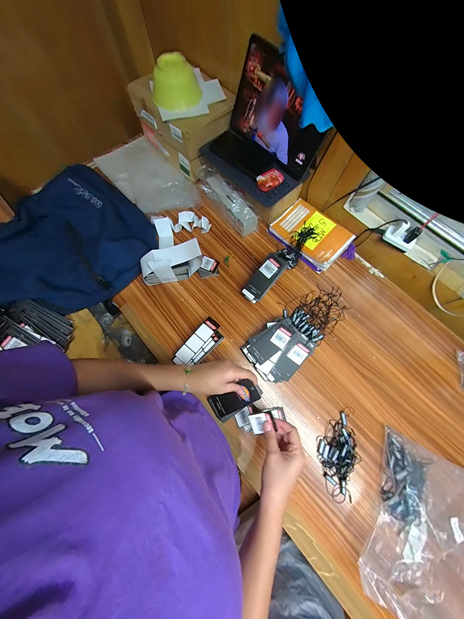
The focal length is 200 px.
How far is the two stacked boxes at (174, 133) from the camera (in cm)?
62.9
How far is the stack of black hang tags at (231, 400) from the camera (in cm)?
43.2
